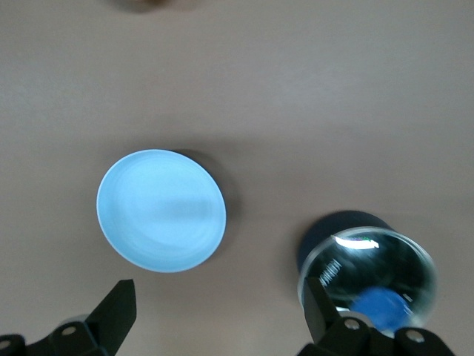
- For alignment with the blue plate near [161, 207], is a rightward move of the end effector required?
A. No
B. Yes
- A.
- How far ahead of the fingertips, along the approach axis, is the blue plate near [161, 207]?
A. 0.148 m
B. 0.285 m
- B.
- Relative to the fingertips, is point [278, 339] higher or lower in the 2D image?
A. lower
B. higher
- A.
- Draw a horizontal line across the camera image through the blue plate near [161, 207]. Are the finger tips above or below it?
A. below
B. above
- A.
